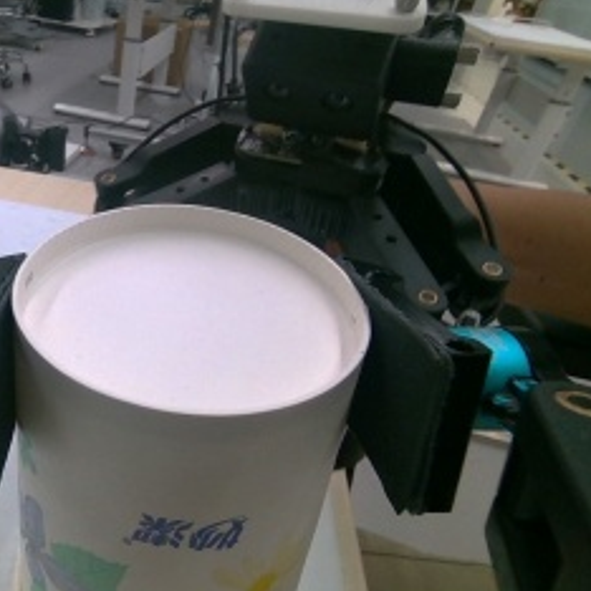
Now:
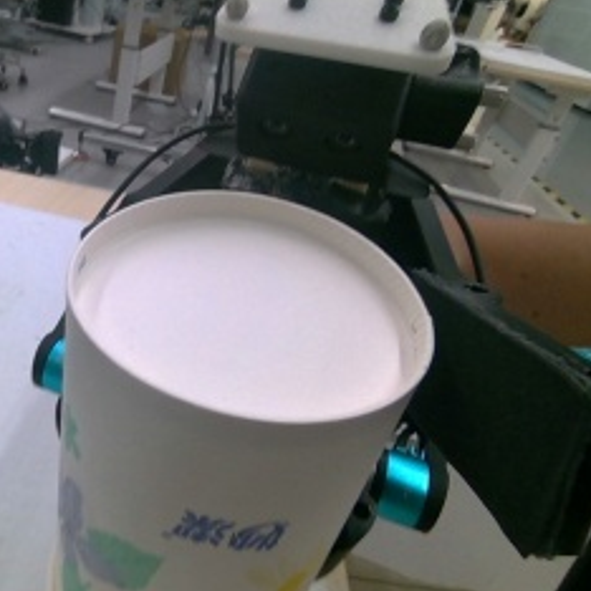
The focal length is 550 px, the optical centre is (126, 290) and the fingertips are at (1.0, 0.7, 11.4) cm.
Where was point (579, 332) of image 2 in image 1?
[583, 295]
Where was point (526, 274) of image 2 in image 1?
[532, 239]
